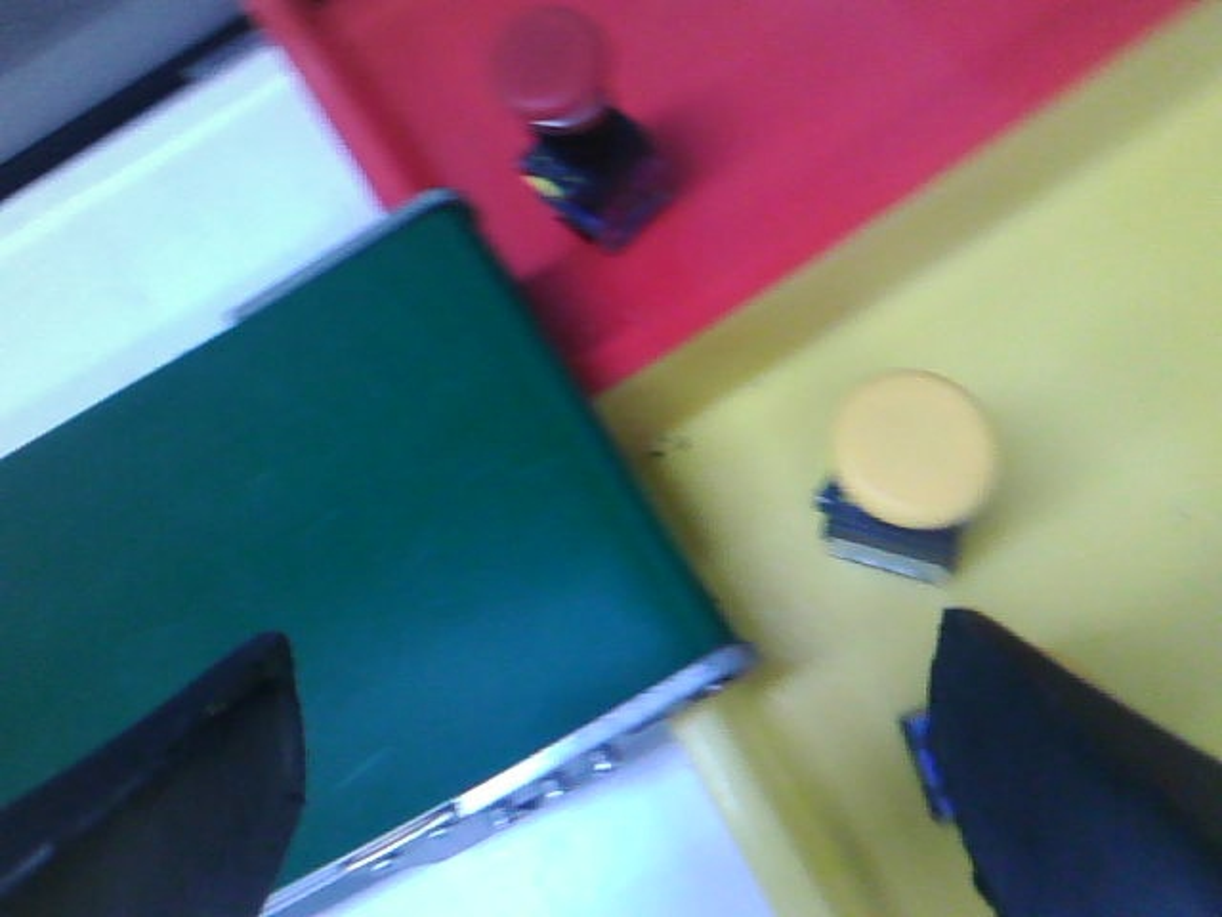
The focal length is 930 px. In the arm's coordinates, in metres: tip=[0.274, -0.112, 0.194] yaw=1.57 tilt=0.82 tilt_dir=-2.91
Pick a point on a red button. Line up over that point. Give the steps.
Red button: pixel (568, 117)
Where the gripper would land: (752, 781)
Gap right in the image ≈ -0.031 m
Gap up in the image ≈ 0.177 m
Image right, in the arm's axes = (cos(yaw), sin(yaw)) = (cos(1.57), sin(1.57)) = (0.001, 1.000)
Image up, in the arm's axes = (-sin(yaw), cos(yaw)) = (-1.000, 0.001)
Move = gap right × image right + gap up × image up = -0.031 × (0.001, 1.000) + 0.177 × (-1.000, 0.001) = (-0.177, -0.031) m
New position = tip + move = (0.274, -0.112) + (-0.177, -0.031) = (0.097, -0.143) m
Length of the move = √((-0.177)² + (-0.031)²) = 0.180 m
Lined up already (within 0.02 m)? 0.180 ≥ 0.02, so no
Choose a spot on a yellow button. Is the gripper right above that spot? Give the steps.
Yellow button: pixel (909, 470)
Where the gripper would land: (752, 781)
Gap right in the image ≈ 0.046 m
Gap up in the image ≈ 0.056 m
Image right, in the arm's axes = (cos(yaw), sin(yaw)) = (cos(1.57), sin(1.57)) = (0.001, 1.000)
Image up, in the arm's axes = (-sin(yaw), cos(yaw)) = (-1.000, 0.001)
Move = gap right × image right + gap up × image up = 0.046 × (0.001, 1.000) + 0.056 × (-1.000, 0.001) = (-0.056, 0.046) m
New position = tip + move = (0.274, -0.112) + (-0.056, 0.046) = (0.218, -0.066) m
Length of the move = √((-0.056)² + 0.046²) = 0.072 m
Lined up (within 0.02 m)? 0.072 ≥ 0.02, so no
